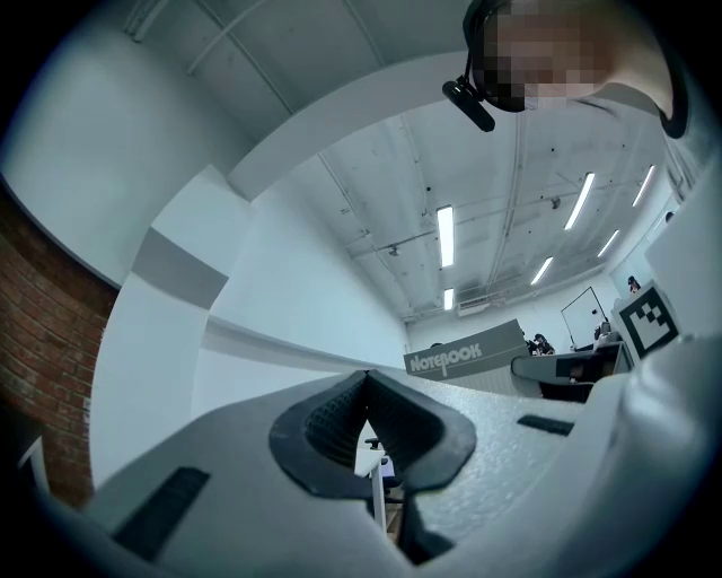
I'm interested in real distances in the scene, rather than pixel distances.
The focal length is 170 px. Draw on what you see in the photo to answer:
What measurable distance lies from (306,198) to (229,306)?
5.244 feet

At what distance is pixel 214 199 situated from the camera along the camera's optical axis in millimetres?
648

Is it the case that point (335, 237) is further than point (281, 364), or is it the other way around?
point (335, 237)

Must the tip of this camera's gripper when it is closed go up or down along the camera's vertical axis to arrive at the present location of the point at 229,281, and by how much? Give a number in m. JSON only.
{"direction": "up", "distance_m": 0.089}

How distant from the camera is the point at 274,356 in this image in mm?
1142

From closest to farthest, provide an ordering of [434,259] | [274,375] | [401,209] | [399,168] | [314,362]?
[274,375]
[314,362]
[399,168]
[401,209]
[434,259]

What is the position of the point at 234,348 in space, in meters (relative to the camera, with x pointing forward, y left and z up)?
(0.879, 0.793, -0.375)

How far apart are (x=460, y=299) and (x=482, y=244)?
6.515ft

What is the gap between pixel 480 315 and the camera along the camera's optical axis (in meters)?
4.88

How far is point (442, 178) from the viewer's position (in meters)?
2.08

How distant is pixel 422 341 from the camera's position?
532.8 centimetres

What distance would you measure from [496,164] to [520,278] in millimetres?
4182

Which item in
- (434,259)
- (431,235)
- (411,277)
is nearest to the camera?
(431,235)

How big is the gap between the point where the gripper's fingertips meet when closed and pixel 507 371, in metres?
0.19

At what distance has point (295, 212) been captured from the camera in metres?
1.63

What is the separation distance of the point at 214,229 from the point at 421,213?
8.046ft

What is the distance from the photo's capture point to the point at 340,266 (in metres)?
2.29

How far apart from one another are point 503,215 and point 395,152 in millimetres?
2446

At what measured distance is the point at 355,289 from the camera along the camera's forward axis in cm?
258.2

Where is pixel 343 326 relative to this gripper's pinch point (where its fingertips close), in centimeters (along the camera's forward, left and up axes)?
(179.8, 21.9, -39.3)

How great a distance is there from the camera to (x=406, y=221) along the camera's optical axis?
249.2 cm

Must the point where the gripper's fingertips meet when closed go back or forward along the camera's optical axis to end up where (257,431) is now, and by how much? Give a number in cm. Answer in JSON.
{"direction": "back", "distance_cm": 6.8}

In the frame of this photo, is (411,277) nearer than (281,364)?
No

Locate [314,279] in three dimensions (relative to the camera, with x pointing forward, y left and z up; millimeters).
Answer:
(1647, 473, 84)

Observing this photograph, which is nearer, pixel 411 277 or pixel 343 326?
pixel 343 326

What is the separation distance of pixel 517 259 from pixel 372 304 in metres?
4.07

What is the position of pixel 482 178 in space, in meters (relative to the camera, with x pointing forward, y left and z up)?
(2.017, -1.833, 1.664)
